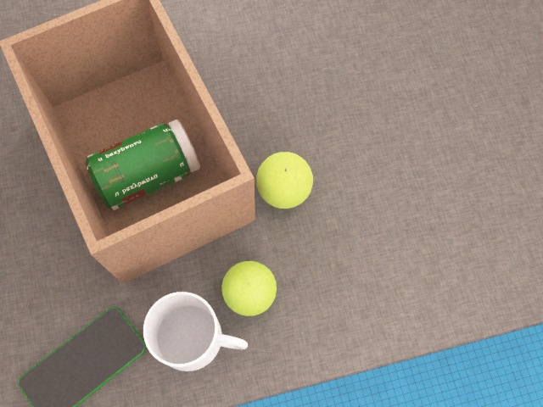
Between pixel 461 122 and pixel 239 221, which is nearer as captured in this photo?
pixel 239 221

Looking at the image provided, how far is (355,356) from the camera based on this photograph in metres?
0.829

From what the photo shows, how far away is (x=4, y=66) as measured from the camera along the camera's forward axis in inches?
37.49

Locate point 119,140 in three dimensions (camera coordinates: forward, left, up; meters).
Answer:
(0.915, 0.221, 0.092)

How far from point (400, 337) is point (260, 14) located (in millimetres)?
533

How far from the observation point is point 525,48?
0.978 meters

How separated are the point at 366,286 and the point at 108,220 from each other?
1.205 feet

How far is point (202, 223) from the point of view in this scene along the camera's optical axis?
781mm

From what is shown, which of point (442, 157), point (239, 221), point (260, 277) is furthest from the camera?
point (442, 157)

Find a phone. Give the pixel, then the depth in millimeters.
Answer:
[83,362], 812 millimeters

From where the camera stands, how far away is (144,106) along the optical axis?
0.932 m

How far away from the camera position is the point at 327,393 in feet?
4.725

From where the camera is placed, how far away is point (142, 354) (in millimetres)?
825

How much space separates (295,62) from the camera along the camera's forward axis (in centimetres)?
96.4

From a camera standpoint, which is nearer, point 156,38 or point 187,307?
point 187,307

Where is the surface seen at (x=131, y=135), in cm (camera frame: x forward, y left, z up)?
(91.8, 20.4, 9.9)

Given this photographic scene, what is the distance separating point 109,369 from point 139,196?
22.8 cm

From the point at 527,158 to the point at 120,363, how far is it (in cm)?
64.0
